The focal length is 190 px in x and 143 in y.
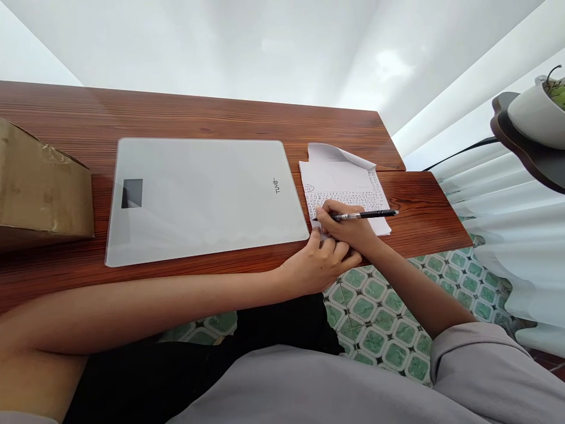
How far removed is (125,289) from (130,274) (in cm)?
5.9

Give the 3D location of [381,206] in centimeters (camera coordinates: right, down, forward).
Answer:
(20.5, -1.4, 36.4)

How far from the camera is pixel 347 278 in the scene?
2.563 ft

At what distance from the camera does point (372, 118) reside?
1.583ft

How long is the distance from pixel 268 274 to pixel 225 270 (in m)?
0.073

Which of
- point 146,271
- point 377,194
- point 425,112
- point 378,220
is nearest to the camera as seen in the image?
point 146,271

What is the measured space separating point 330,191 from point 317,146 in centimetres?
13.4

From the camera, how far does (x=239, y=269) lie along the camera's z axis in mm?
280

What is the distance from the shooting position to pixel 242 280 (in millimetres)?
233

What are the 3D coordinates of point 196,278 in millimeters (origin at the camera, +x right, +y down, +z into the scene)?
(-99, 103, 227)

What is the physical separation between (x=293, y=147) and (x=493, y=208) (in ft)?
3.308

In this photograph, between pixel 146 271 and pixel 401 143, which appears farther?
pixel 401 143

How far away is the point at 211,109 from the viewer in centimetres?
40.1

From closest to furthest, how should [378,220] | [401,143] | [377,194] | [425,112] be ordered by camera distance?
[378,220], [377,194], [425,112], [401,143]

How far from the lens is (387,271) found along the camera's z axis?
27.9 centimetres

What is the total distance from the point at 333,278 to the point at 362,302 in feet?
2.176

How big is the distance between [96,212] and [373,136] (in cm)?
56.9

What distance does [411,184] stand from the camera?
40.4 cm

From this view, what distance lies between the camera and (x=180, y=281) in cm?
22.0

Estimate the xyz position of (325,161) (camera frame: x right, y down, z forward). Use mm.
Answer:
(91, -140, 383)

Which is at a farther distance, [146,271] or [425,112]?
[425,112]

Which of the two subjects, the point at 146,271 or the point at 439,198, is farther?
the point at 439,198

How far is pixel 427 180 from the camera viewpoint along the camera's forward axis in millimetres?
419
